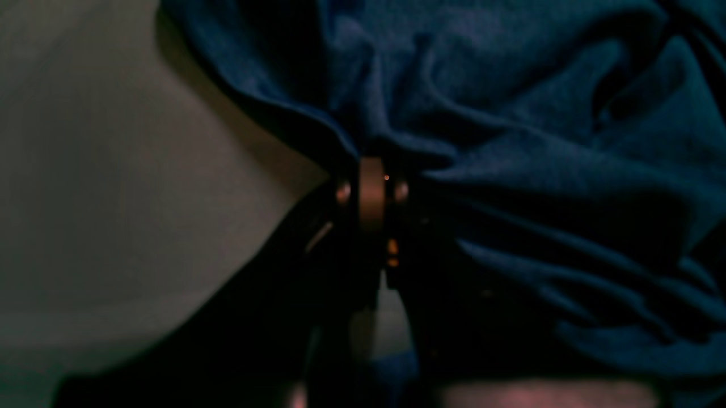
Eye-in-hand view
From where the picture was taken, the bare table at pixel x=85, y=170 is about 0.10 meters away.
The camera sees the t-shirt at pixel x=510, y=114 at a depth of 0.12 meters.
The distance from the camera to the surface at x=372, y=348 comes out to 0.11 meters.
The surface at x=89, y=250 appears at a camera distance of 0.10 meters.
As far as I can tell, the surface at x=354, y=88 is 0.11 meters from the camera.
